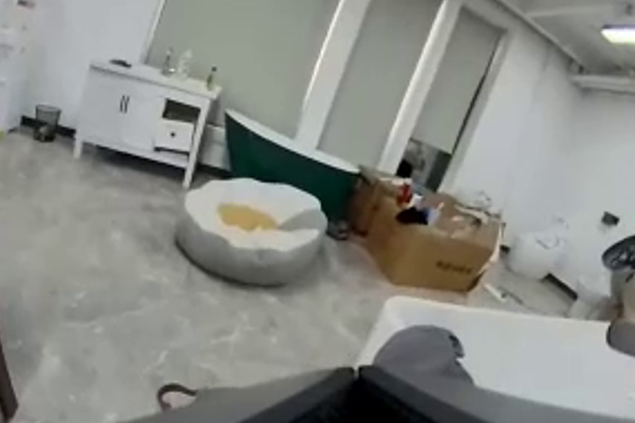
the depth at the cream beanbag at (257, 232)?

Approximately 176.1 centimetres.

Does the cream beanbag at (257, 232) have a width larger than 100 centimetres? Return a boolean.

false

